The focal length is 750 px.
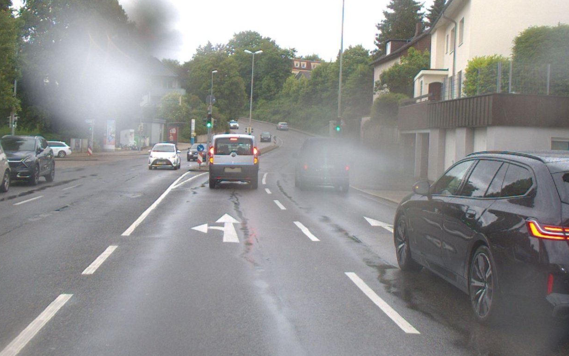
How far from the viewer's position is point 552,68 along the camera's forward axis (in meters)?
28.3

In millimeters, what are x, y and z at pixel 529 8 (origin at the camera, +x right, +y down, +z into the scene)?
(12233, -8101, 37866)

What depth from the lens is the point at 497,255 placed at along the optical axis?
666 cm

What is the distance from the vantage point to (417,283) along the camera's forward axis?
8835 mm

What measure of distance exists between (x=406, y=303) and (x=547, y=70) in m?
23.0

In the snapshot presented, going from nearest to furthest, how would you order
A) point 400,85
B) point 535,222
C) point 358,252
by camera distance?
point 535,222 < point 358,252 < point 400,85

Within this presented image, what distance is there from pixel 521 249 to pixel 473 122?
24426mm

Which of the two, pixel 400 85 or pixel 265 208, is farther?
pixel 400 85

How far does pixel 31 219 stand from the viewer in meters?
14.8

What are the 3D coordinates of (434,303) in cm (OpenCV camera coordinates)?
(148, 118, 755)

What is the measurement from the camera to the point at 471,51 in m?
38.2

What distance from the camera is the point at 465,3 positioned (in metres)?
40.8

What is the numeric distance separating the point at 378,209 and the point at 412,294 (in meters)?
11.1

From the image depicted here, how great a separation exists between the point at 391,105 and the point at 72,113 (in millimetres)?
36665

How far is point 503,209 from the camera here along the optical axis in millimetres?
5681

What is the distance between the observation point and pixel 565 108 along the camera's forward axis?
1092 inches

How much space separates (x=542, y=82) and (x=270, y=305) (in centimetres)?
2357

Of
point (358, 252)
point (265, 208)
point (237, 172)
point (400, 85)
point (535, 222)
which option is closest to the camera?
point (535, 222)

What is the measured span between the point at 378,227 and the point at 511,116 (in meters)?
14.7

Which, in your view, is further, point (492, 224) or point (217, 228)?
point (217, 228)

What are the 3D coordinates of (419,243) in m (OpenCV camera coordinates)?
(1.64, 0.75, 9.28)

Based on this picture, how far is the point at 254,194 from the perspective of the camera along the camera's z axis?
77.1 feet

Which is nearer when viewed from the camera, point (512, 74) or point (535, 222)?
point (535, 222)
